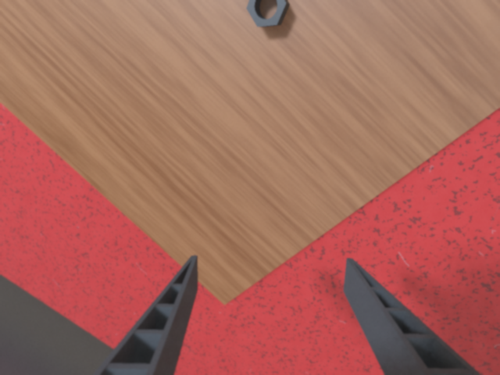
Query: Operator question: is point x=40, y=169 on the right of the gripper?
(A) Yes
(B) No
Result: B
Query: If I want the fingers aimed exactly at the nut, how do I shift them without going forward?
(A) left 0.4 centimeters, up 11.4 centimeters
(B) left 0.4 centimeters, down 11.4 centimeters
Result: A
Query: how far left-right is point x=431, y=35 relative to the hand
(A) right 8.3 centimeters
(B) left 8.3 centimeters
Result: A
